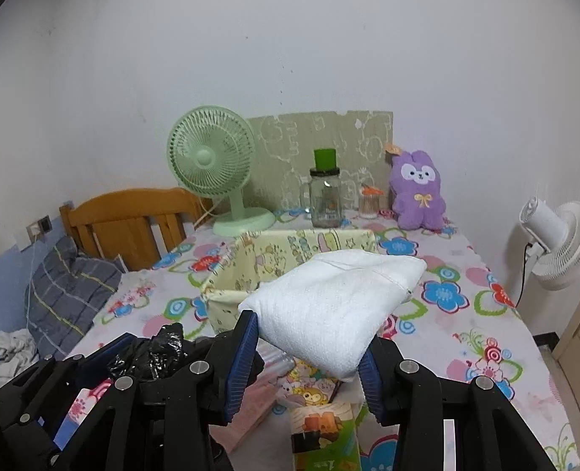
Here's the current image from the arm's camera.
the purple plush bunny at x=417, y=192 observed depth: 55.1 cm
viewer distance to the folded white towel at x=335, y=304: 10.2 cm
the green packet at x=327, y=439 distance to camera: 15.6 cm
